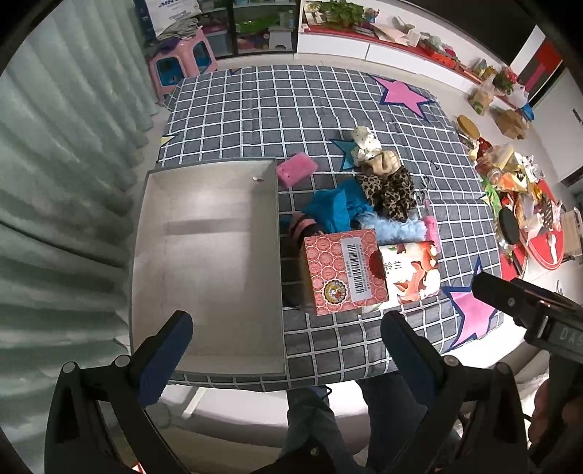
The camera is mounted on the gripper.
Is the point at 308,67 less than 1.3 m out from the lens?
yes
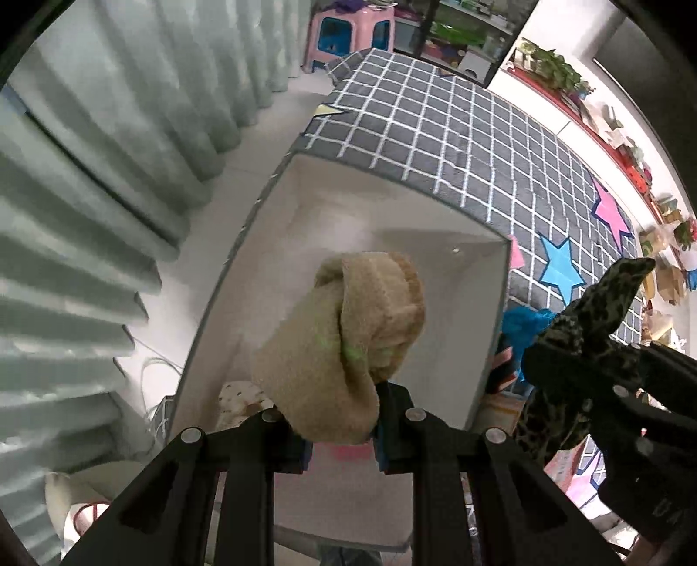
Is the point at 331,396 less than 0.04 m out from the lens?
no
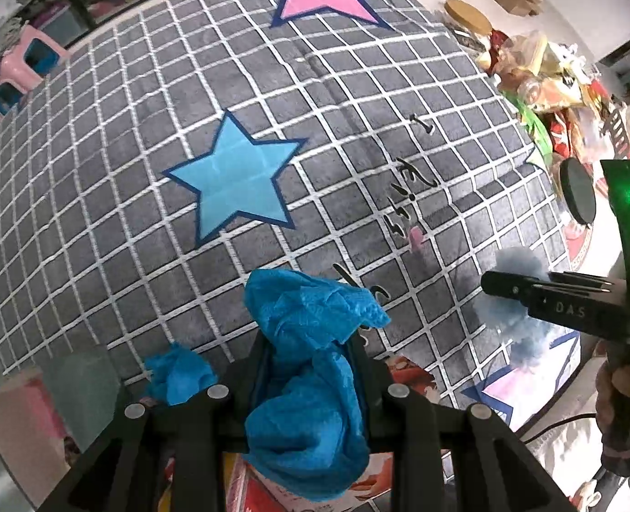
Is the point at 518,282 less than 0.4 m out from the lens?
yes
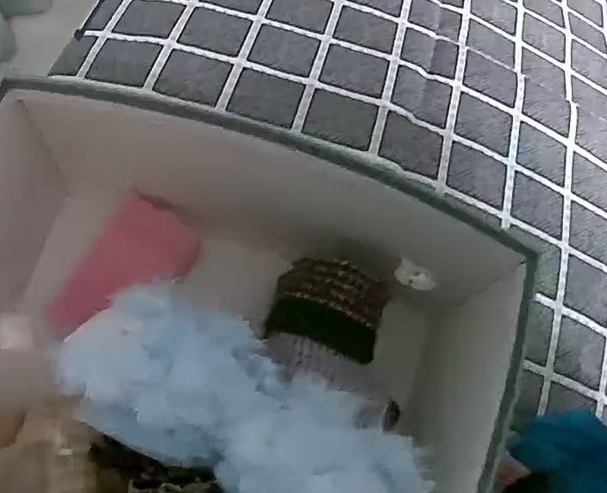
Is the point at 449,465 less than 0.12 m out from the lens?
no
